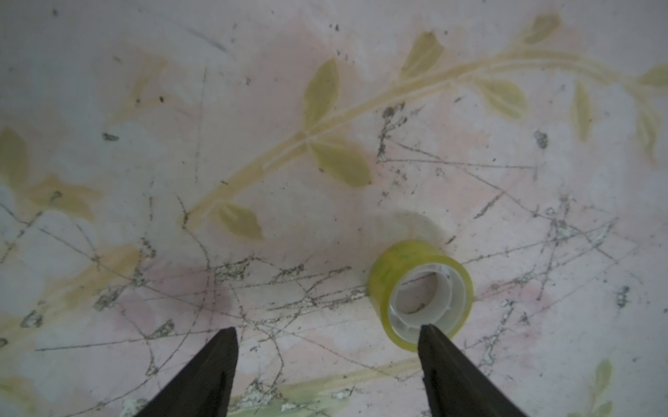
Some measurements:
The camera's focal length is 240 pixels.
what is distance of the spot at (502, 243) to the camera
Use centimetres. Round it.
13 centimetres

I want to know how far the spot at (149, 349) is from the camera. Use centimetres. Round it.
11 centimetres

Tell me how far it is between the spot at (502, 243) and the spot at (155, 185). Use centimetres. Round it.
16 centimetres

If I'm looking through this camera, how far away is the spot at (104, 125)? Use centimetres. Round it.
9 centimetres

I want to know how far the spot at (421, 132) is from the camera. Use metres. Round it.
0.11 metres

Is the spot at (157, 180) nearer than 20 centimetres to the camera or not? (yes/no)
Yes

